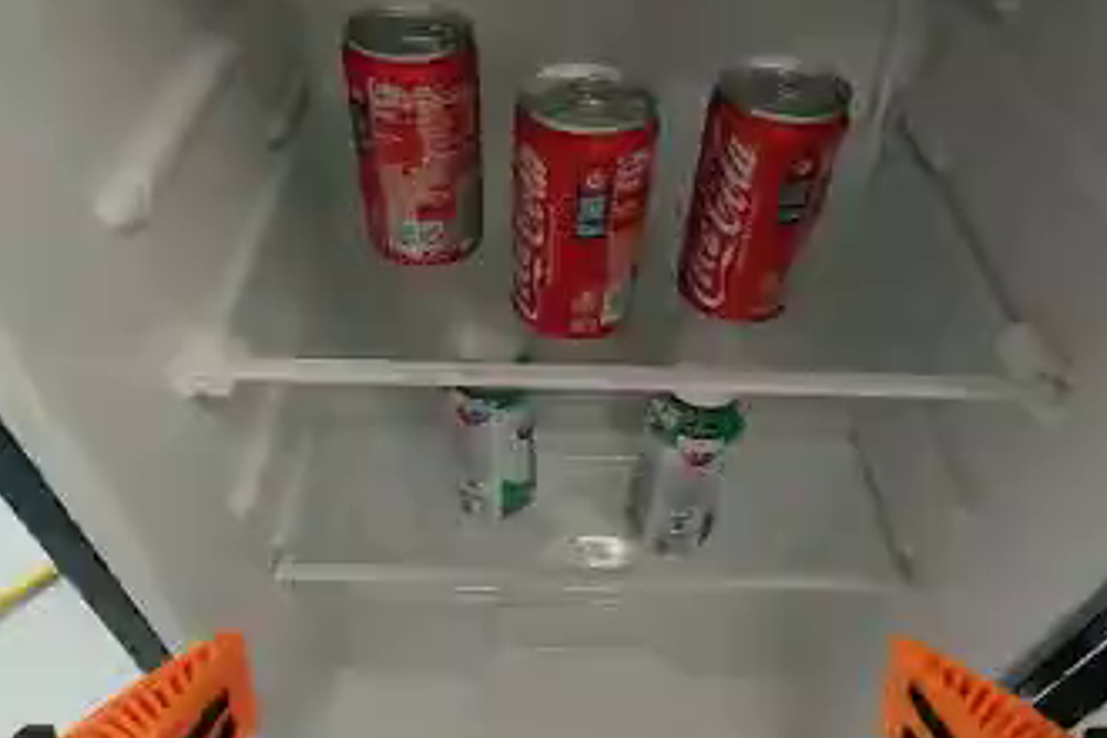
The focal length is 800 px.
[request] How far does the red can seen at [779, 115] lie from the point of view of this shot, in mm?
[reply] Roughly 312 millimeters.
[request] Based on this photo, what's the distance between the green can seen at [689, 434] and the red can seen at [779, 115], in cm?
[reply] Roughly 16.8 centimeters.
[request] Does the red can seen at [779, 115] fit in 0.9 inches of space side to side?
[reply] No.
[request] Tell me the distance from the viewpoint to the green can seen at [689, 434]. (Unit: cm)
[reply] Roughly 43.1 centimeters.
